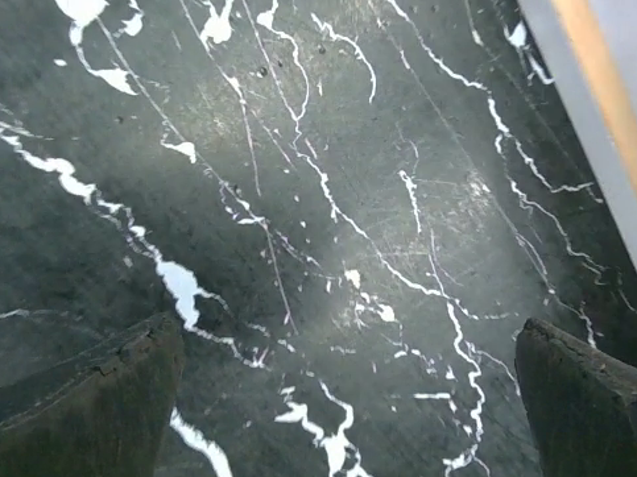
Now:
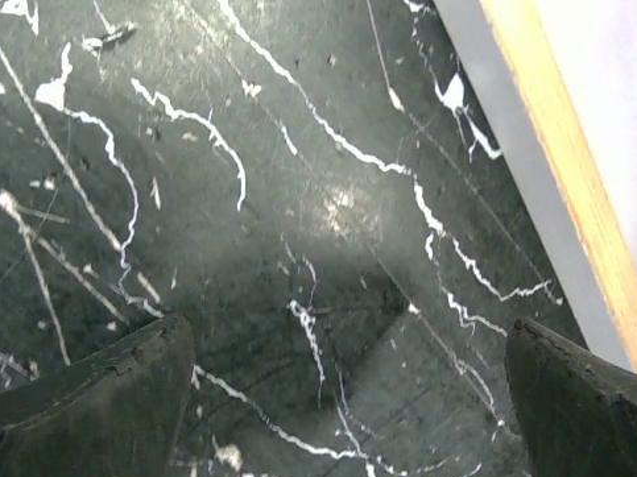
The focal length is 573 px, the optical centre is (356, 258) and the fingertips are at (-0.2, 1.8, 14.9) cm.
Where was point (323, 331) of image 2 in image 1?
[422, 195]
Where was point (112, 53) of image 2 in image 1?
out of view
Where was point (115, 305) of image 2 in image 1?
[290, 156]
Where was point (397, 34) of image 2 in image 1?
out of view
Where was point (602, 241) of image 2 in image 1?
[628, 142]
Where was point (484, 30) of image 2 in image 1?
out of view
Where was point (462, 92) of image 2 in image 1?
[524, 36]
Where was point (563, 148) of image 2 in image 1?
[598, 70]
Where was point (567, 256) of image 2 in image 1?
[603, 158]
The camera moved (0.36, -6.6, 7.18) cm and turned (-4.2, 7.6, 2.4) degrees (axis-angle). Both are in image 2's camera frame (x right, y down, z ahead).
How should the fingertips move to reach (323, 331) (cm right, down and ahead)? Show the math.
In image 1: (422, 195)
Lens distortion: small
Corrected for the turn = (422, 195) rotated by (4.2, -7.6, -2.4) degrees = (342, 151)
Disparity in y = 151 − 331 = -180 px
Pixels from centre = 151 − 258 = -107 px
Depth = (focal length × move down − pixels from centre × move ahead) / disparity = (573 × (-6.6) − (-107) × 7.18) / (-180) = (-3781.8 − (-768.26)) / (-180) = -3013.54 / (-180) = 16.7 cm
Right of the camera = (x − centre x) × depth / focal length = (323 − 356) × 16.7 / 573 = -1.0 cm
Down from the camera = (y − centre y) × depth / focal length = (331 − 258) × 16.7 / 573 = 2.1 cm
From the fingertips = (right, down, depth) − fingertips = (-1.0, 2.1, 16.7) − (-0.2, 1.8, 14.9) = (-0.8, 0.3, 1.8) cm
Between the fingers? maybe
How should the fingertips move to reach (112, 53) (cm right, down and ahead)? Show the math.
In image 1: out of view, so can't triangulate
Depth ≈ 13.2 cm
Right of the camera = (x − centre x) × depth / focal length = (112 − 356) × 13.2 / 573 = -5.6 cm
Down from the camera = (y − centre y) × depth / focal length = (53 − 258) × 13.2 / 573 = -4.7 cm
From the fingertips = (right, down, depth) − fingertips = (-5.6, -4.7, 13.2) − (-0.2, 1.8, 14.9) = (-5.4, -6.5, -1.7) cm
Between the fingers? no
